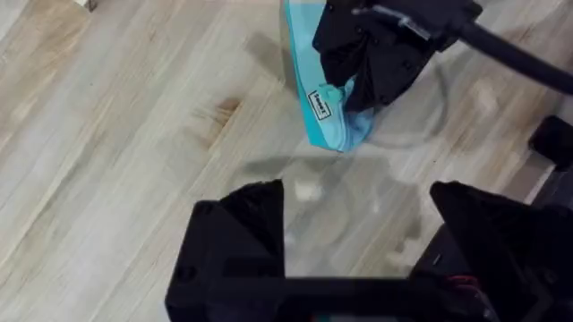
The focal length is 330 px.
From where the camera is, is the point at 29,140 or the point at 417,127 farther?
the point at 29,140

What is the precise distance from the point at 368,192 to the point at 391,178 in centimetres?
3.3

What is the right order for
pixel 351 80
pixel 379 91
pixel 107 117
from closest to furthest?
pixel 379 91 → pixel 351 80 → pixel 107 117

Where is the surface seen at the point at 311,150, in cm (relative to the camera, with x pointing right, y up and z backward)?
(3.4, 1.7, -40.4)

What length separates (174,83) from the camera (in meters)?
0.419

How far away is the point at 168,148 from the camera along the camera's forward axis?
41.5cm

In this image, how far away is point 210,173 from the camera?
41.0 cm

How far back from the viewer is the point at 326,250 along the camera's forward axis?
39.7cm

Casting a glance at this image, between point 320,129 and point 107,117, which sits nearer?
point 320,129

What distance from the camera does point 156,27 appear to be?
1.392 ft

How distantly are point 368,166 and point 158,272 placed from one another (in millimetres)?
291

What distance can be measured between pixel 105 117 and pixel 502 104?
497 mm

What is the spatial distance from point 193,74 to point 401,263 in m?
0.348

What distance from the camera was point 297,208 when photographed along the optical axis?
0.401 metres

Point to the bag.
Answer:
[324, 121]

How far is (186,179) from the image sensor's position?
1.350 ft

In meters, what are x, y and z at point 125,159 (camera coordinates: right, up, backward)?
(-0.202, 0.006, -0.418)

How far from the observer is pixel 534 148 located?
0.386 m
